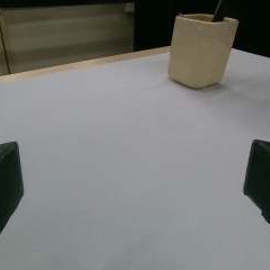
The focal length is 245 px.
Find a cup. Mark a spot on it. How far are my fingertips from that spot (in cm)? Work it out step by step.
Where the fingertips would meet: pixel (130, 151), depth: about 11.4 cm
Cup: pixel (200, 51), depth: about 38.3 cm
Ahead = object depth - fingertip depth = 38.3 - 11.4 = 26.9 cm
Right of the fingertips: about 13.4 cm
Down from the fingertips: about -14.0 cm
Distance = sqrt(ahead^2 + right^2 + down^2) = sqrt(26.9^2 + 13.4^2 + (-14.0)^2) = 33.2 cm
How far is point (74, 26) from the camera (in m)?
1.542
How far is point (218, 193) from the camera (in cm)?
22.5
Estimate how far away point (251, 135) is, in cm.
30.8
